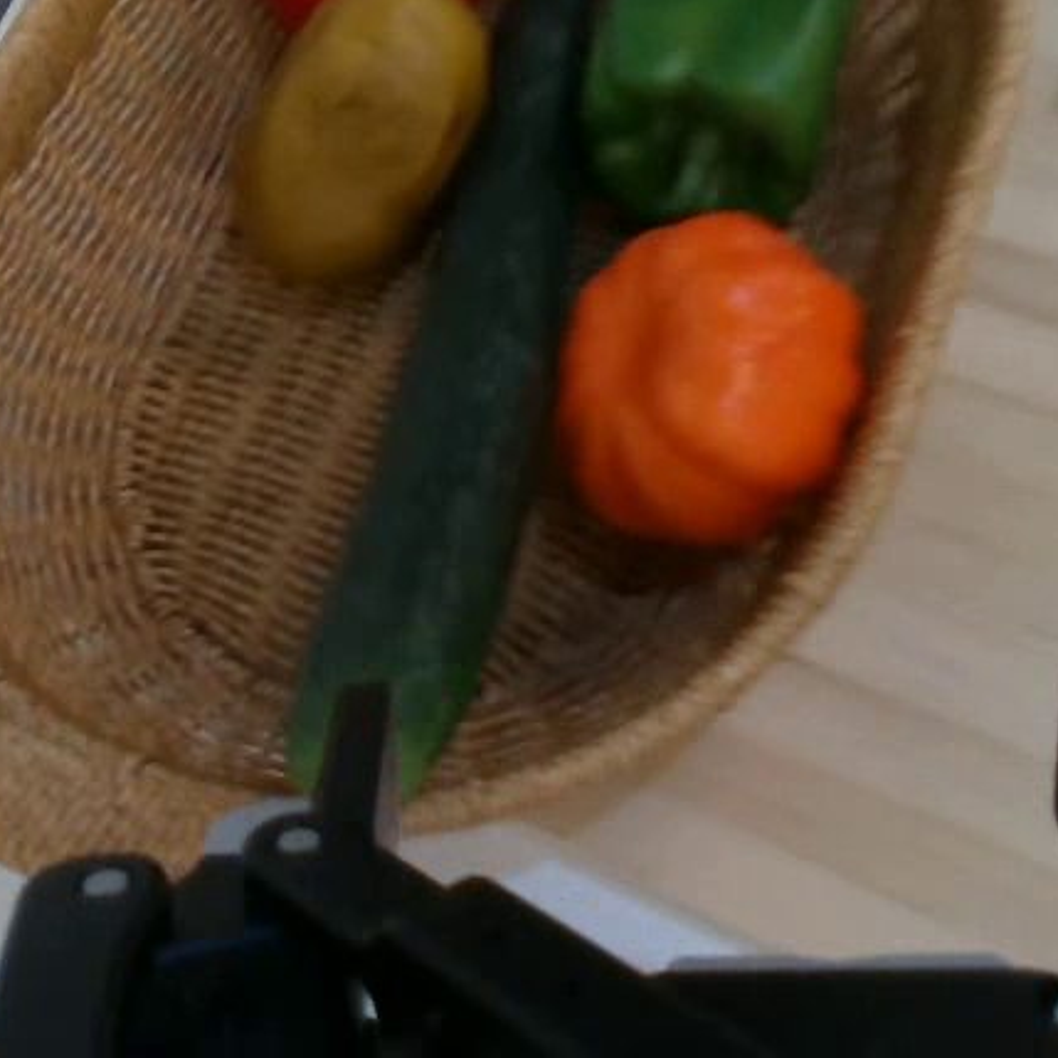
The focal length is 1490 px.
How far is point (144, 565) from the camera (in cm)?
41.8
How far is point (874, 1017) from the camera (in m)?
0.105
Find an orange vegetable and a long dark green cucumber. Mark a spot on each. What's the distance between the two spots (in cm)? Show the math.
Orange vegetable: pixel (713, 378), depth ≈ 34.5 cm
Long dark green cucumber: pixel (418, 595), depth ≈ 32.0 cm
Difference across the image ≈ 8.3 cm
Depth difference = 34.5 − 32.0 = 2.5 cm
Distance = √(difference across the image² + depth difference²) = √(8.3² + 2.5²) = 8.7 cm
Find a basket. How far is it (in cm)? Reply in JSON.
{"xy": [114, 427], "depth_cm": 43.8}
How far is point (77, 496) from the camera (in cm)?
42.6
